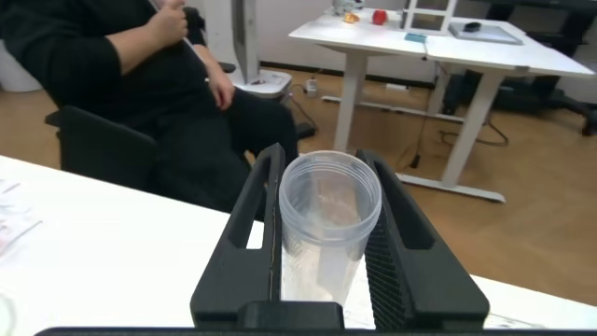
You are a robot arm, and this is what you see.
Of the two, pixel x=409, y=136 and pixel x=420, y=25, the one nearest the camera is pixel x=420, y=25.
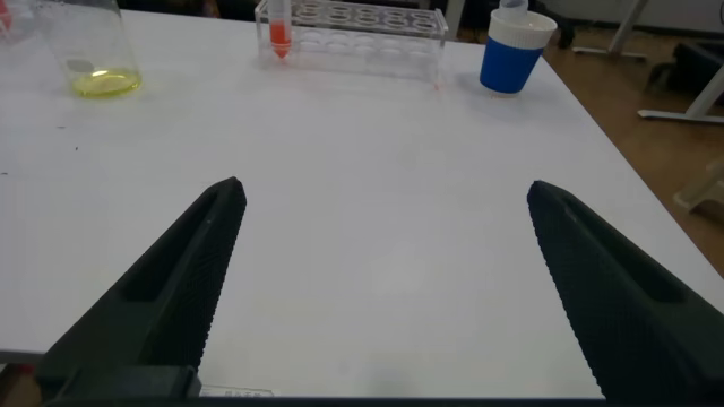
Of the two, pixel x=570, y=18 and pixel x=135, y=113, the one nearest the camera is pixel x=135, y=113.
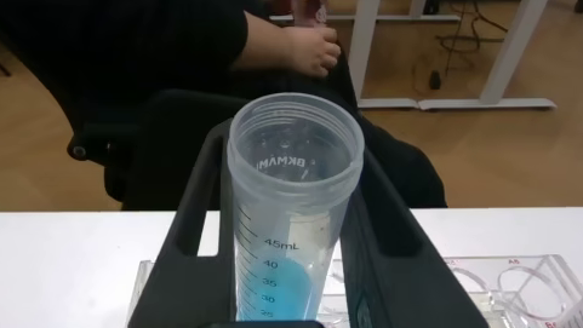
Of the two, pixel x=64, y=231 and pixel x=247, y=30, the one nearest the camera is pixel x=64, y=231.
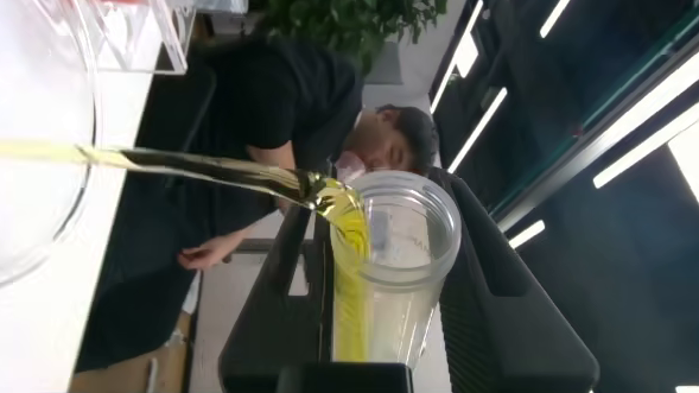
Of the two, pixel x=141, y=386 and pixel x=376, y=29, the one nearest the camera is pixel x=141, y=386.
